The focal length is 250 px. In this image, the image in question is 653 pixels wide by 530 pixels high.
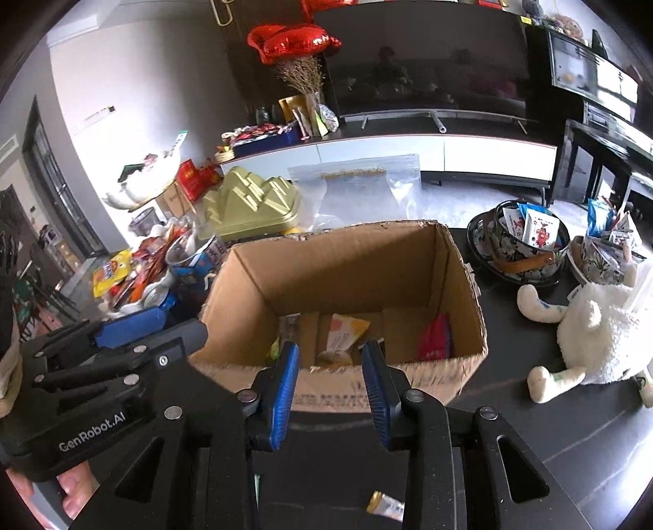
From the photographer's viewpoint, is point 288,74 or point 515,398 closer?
point 515,398

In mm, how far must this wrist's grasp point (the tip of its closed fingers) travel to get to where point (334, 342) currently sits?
184

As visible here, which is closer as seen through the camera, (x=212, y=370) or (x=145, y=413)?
(x=145, y=413)

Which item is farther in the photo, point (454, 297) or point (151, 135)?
point (151, 135)

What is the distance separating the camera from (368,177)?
1.130 ft

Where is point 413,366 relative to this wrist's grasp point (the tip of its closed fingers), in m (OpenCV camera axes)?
(0.050, 0.016, 0.012)

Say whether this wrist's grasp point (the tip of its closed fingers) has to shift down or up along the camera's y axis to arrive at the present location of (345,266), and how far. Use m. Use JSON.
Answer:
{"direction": "up", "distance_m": 0.052}

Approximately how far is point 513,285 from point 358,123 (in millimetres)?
1323

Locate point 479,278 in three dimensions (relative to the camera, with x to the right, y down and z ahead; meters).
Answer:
(0.239, -0.004, 0.354)

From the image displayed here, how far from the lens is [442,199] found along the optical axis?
1211 mm

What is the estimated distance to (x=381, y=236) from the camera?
250mm

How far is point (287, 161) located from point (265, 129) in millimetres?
270

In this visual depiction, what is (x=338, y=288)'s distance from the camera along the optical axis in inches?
12.30

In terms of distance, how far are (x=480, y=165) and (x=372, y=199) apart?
3.432ft

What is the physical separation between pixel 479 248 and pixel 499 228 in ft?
0.19

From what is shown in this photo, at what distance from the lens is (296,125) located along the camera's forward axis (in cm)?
120.5

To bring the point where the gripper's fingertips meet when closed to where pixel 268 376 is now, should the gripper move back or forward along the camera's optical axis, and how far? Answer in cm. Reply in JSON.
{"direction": "back", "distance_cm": 4.1}

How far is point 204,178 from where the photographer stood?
223.3 centimetres

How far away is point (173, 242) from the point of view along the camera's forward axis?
0.39m

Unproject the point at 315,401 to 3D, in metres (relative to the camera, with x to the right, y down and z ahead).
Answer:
(-0.014, 0.115, 0.220)

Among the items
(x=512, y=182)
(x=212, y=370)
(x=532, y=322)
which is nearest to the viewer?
(x=212, y=370)

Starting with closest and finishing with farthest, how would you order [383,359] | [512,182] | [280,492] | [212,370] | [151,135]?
[383,359] < [212,370] < [280,492] < [512,182] < [151,135]

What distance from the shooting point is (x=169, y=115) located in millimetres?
1763

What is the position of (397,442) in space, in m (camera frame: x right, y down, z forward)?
(0.021, 0.050, 0.064)

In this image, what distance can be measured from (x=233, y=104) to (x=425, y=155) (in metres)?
3.00

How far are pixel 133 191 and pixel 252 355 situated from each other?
14.24 inches

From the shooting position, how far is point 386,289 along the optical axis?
1.013ft
